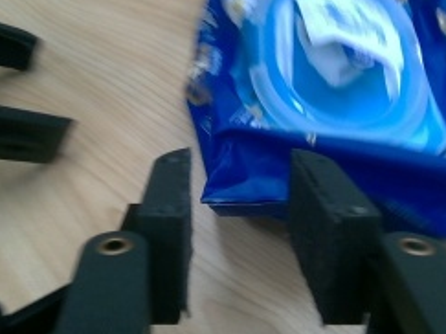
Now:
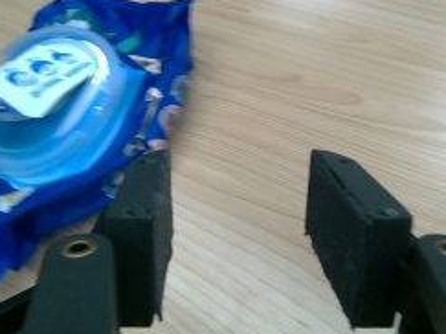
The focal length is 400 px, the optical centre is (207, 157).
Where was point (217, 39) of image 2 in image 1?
out of view
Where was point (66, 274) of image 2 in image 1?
on the gripper
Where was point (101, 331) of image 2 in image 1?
on the gripper
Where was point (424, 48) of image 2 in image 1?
out of view
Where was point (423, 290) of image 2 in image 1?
on the gripper
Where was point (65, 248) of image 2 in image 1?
on the gripper
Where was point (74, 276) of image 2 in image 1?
on the gripper
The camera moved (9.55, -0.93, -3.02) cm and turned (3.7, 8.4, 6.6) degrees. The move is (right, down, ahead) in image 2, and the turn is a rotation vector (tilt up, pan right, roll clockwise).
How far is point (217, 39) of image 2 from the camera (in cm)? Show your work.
In image 1: out of view, so can't triangulate
Estimated depth ≈ 30.4 cm
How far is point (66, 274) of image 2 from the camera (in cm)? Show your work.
In image 1: it moves with the camera, so can't triangulate
Estimated depth ≈ 6.2 cm
